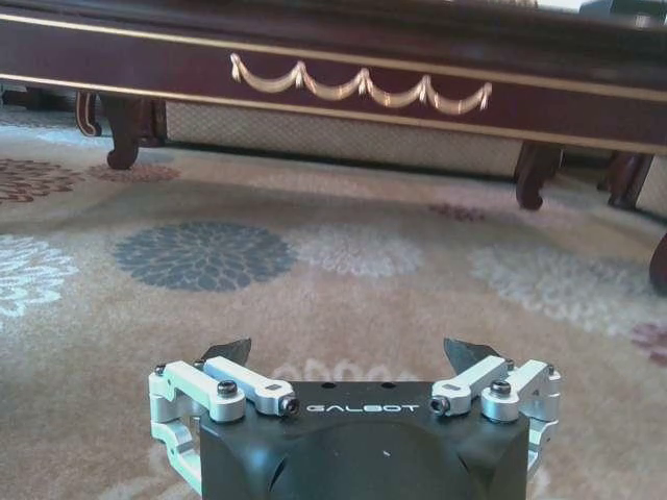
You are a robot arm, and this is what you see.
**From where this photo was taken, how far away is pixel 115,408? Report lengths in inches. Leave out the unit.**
17.7

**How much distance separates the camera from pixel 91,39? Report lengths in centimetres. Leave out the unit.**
66.5

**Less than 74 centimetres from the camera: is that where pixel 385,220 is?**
no

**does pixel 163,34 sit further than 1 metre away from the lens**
no

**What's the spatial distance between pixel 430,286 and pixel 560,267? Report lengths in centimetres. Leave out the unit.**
41.1

